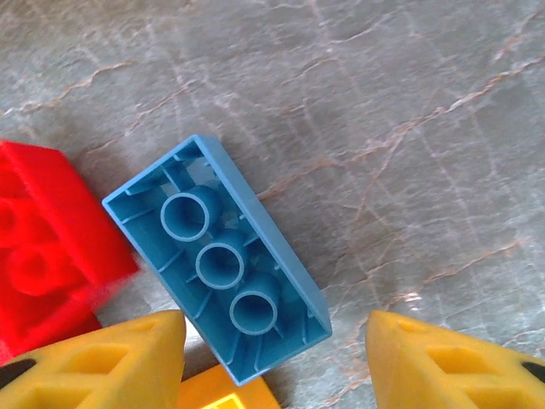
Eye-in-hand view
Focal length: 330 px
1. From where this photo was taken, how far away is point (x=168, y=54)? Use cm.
10.2 centimetres
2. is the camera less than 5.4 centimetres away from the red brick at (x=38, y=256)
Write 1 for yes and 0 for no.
0
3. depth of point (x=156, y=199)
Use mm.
100 millimetres
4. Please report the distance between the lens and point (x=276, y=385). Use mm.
119 millimetres
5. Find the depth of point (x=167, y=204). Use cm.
8.8 centimetres
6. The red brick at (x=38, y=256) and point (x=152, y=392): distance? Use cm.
5.5 centimetres
